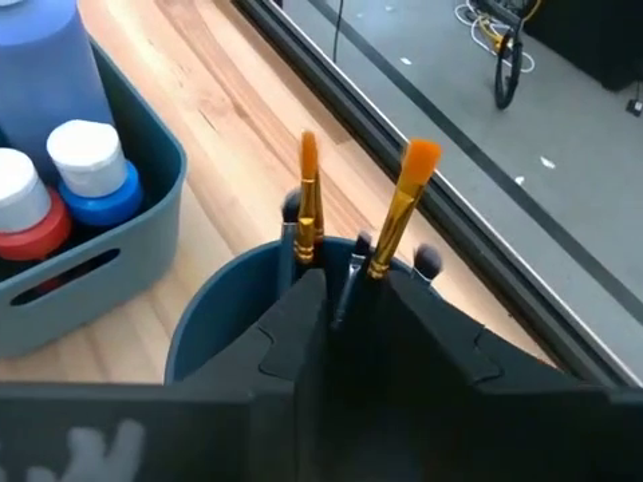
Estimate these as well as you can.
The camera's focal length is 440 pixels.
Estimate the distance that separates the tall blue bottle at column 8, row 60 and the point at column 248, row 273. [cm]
I get 12 centimeters.
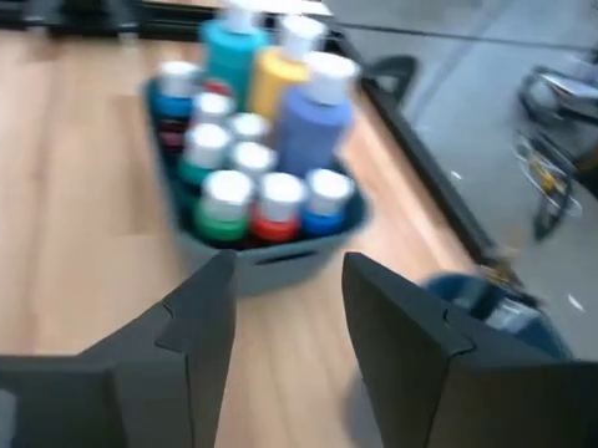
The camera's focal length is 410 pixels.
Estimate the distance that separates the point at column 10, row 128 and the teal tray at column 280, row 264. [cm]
I get 30 centimeters.
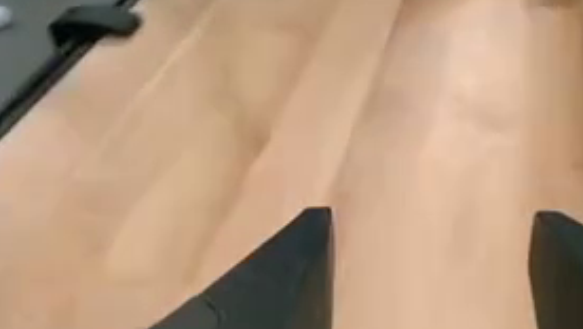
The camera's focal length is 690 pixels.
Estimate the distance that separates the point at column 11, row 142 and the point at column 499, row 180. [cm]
I get 27 centimeters.
